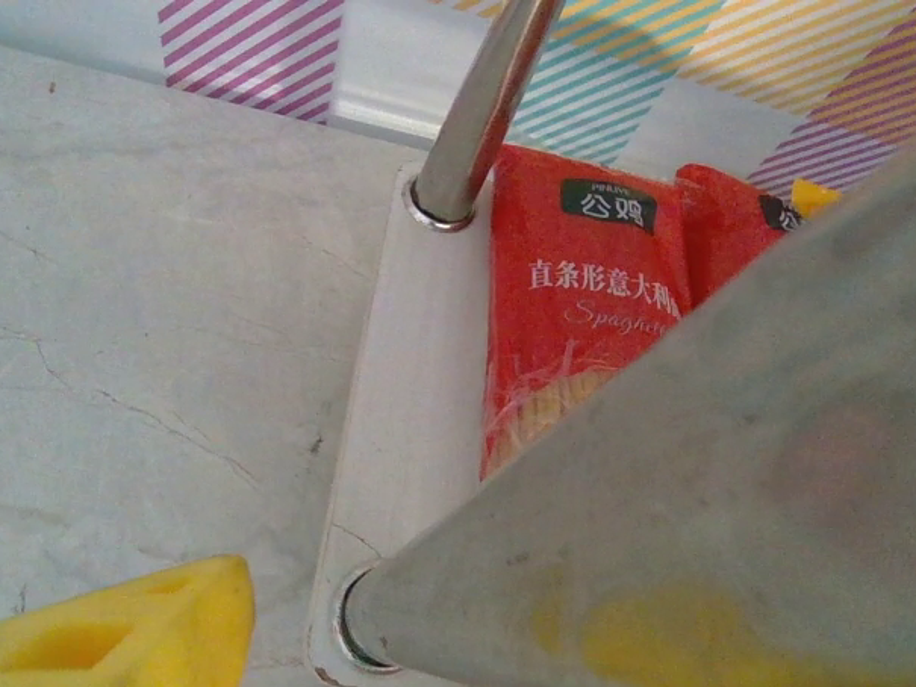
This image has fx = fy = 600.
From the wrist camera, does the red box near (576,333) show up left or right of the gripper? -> Right.
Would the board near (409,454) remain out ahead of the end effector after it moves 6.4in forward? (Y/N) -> N.
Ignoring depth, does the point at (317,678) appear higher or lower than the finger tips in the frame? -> Lower.
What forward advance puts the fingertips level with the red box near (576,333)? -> 11.1cm.
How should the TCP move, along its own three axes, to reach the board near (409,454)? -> 1.2cm to the left, then 3.7cm down, then 9.1cm forward.
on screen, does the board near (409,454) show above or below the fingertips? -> Above.
